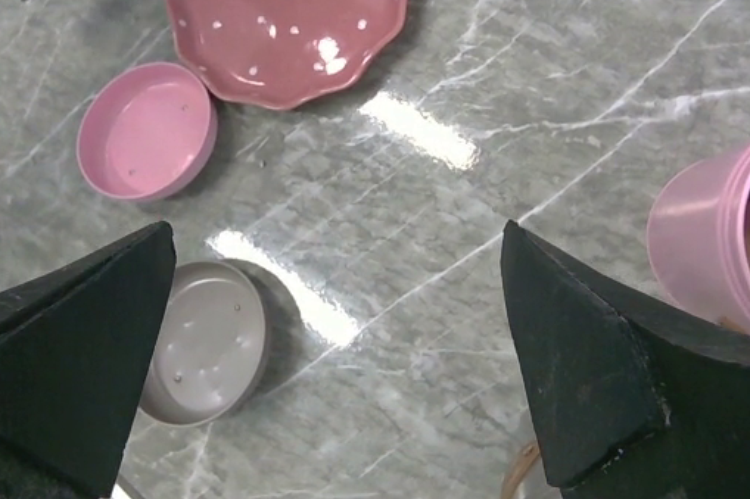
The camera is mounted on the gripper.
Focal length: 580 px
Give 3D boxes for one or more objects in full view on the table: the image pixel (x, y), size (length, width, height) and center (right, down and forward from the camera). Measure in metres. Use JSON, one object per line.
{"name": "pink bowl", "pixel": [149, 131], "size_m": [0.115, 0.106, 0.040], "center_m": [-0.174, -0.085, 0.430]}

